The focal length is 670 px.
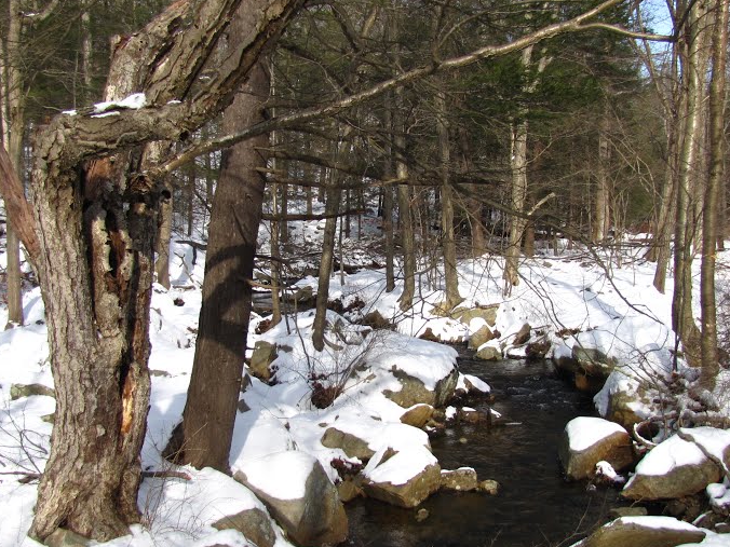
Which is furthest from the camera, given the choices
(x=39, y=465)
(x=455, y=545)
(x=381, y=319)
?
(x=381, y=319)

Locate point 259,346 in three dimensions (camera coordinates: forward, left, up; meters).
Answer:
(11.08, 1.75, -1.23)

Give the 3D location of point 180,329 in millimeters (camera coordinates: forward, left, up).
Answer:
(11656, 3228, -987)

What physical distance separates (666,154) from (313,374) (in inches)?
348

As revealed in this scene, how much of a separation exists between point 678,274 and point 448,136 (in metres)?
4.94

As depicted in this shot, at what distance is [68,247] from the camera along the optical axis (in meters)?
4.02

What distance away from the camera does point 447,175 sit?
407 centimetres

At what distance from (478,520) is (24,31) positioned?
8.20m

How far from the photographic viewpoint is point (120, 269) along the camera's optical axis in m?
4.29

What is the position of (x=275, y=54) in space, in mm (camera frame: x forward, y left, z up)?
(7890, 1046, 2565)

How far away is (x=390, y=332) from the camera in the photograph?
41.2 ft

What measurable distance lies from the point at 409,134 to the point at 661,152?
37.9 feet

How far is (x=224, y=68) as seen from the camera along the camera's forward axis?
3.24m

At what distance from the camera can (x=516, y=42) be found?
309cm

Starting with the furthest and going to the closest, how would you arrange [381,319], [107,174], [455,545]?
[381,319]
[455,545]
[107,174]

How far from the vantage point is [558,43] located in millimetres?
6798

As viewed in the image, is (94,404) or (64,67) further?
(64,67)

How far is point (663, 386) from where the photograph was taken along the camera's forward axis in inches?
401

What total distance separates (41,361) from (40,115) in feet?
27.3

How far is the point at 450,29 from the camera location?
3.29m

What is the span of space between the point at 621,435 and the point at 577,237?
234 inches
